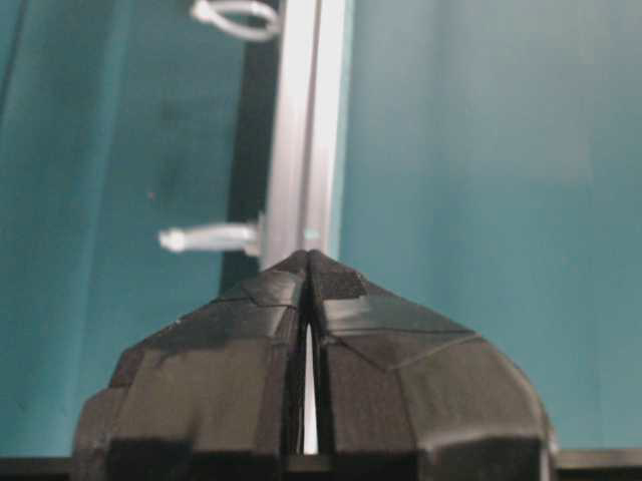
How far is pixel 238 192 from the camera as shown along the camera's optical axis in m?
0.353

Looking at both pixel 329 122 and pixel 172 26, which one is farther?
pixel 172 26

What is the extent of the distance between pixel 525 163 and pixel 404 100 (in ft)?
0.259

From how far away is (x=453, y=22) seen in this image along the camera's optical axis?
393mm

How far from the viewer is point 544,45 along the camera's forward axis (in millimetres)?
393

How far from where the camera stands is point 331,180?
0.303 metres

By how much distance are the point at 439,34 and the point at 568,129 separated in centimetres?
9.6

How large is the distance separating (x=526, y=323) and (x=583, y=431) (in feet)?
0.203

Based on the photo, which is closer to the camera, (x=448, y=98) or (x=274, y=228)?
(x=274, y=228)

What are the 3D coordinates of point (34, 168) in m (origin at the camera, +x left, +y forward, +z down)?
(0.149, 0.345, -0.037)

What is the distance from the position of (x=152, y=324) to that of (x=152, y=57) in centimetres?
15.5

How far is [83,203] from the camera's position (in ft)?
1.125

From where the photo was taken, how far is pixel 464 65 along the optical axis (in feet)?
1.266

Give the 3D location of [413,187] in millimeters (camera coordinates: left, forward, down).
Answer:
(-59, 363, -28)

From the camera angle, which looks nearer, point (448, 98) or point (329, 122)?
point (329, 122)

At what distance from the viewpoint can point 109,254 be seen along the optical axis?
1.109 ft

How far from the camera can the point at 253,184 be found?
0.354m

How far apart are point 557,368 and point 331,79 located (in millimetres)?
193

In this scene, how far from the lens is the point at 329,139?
30.9 centimetres

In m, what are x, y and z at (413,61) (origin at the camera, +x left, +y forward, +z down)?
(-0.063, 0.385, -0.106)

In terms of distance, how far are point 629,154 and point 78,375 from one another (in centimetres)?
33.2
